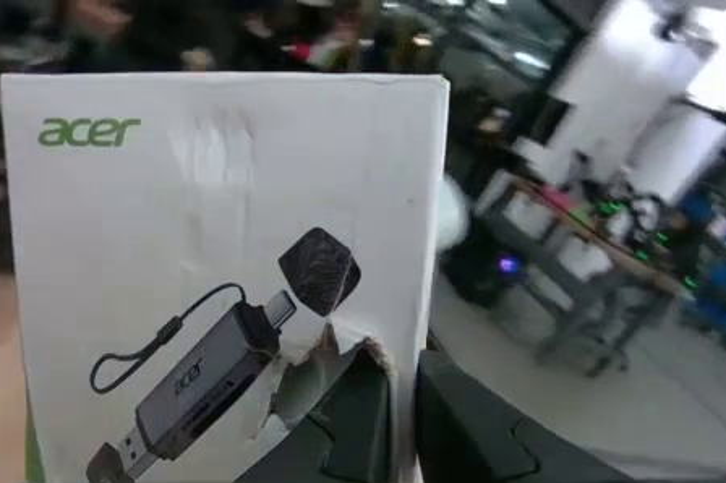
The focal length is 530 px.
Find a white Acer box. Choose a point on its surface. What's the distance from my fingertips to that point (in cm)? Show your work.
Where the fingertips would meet: at (409, 378), depth: about 10.9 cm
White Acer box: at (222, 192), depth: about 9.5 cm
Forward = object depth - fingertip depth = 9.5 - 10.9 = -1.4 cm
Right of the fingertips: about -3.5 cm
Down from the fingertips: about -3.6 cm
Straight-line distance = sqrt(forward^2 + right^2 + down^2) = sqrt((-1.4)^2 + (-3.5)^2 + (-3.6)^2) = 5.2 cm
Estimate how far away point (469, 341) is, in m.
2.98
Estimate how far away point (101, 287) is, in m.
0.10
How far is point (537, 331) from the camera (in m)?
3.58
